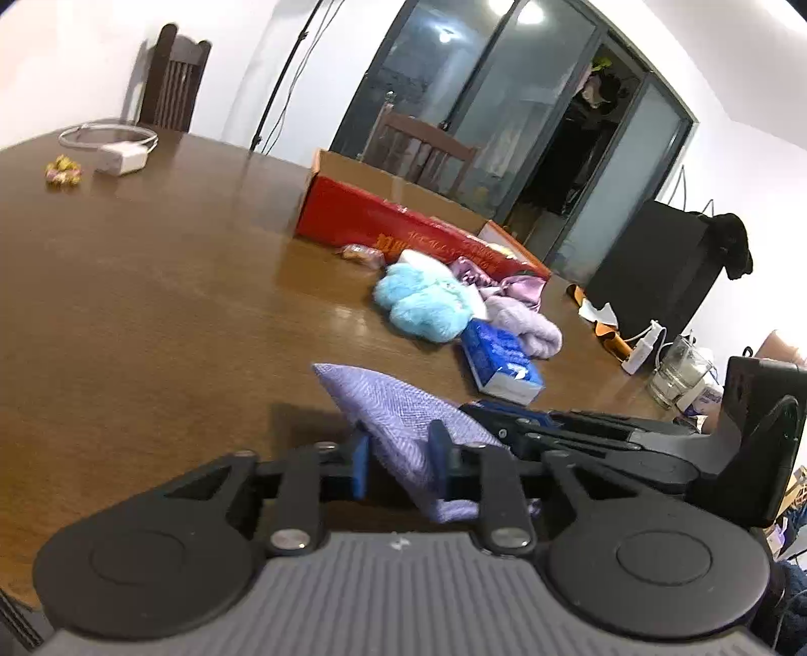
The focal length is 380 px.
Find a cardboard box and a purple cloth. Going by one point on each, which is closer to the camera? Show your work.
Cardboard box: at (354, 201), depth ≈ 36.6 cm
Purple cloth: at (396, 411), depth ≈ 15.2 cm
Compare the depths: 15.2 < 36.6
Closer: purple cloth
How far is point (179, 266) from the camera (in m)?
0.24
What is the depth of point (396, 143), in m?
1.34
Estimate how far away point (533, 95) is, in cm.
186.4
